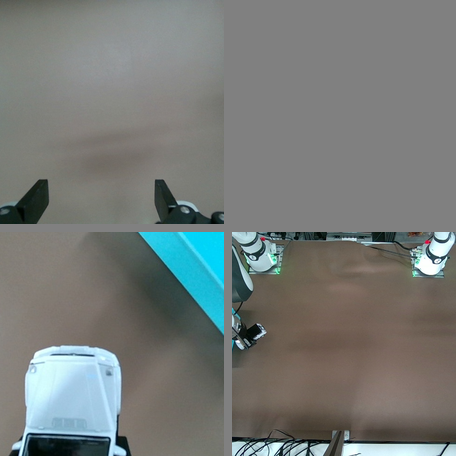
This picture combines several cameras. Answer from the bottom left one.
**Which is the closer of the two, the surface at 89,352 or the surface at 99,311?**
surface at 89,352

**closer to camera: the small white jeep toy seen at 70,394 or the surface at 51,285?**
small white jeep toy seen at 70,394

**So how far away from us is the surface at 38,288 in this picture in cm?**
36.5

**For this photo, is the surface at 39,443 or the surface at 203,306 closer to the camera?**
surface at 39,443

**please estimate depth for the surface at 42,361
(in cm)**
14.1

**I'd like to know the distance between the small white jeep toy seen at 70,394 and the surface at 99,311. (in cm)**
26.3

